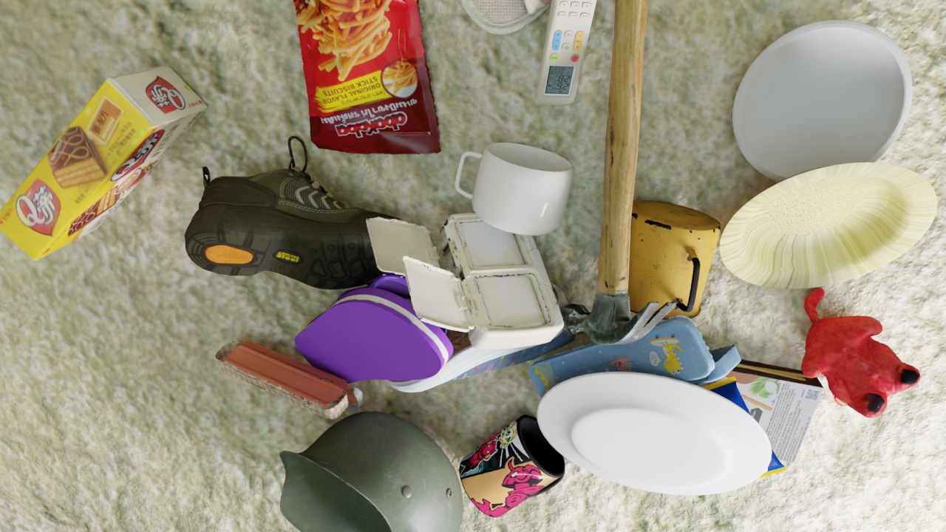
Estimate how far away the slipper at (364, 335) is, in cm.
73.8
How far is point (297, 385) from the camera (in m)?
0.77
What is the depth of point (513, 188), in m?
0.64
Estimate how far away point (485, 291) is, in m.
0.62
